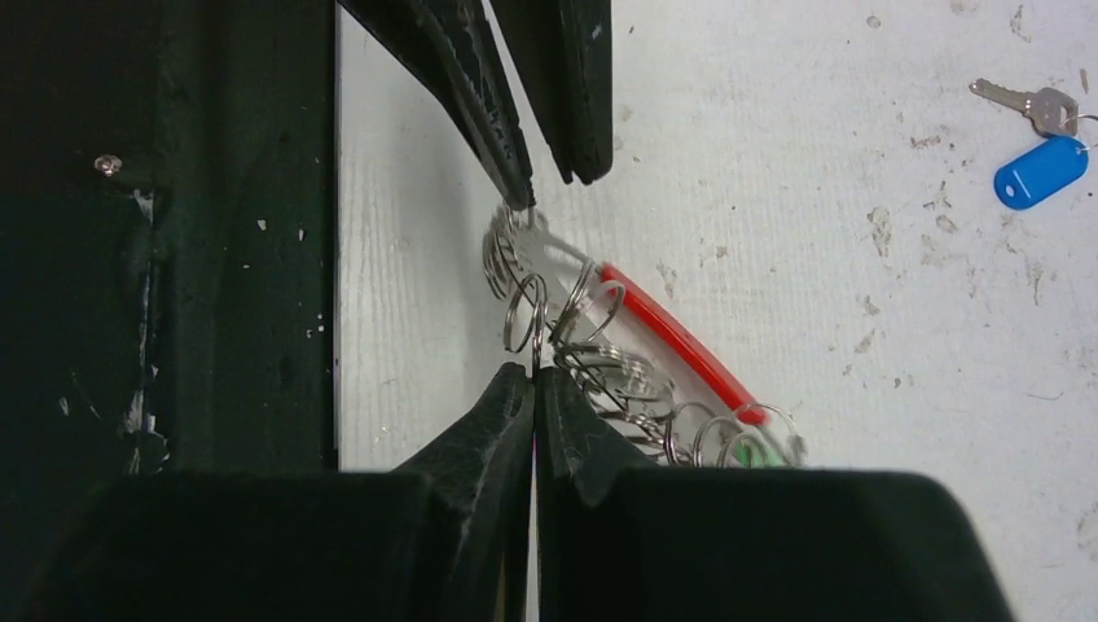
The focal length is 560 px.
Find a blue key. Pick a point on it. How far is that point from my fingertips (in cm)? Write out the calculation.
Where the fingertips would meet: at (533, 379), depth ≈ 14.9 cm
Blue key: at (1050, 167), depth ≈ 25.3 cm
Ahead = object depth - fingertip depth = 25.3 - 14.9 = 10.4 cm
Right of the fingertips ≈ 23.3 cm
Down from the fingertips ≈ -8.3 cm
Straight-line distance = √(ahead² + right² + down²) = √(10.4² + 23.3² + (-8.3)²) = 26.8 cm
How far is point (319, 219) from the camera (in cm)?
21.3
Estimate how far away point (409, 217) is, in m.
0.22
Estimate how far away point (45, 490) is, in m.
0.19
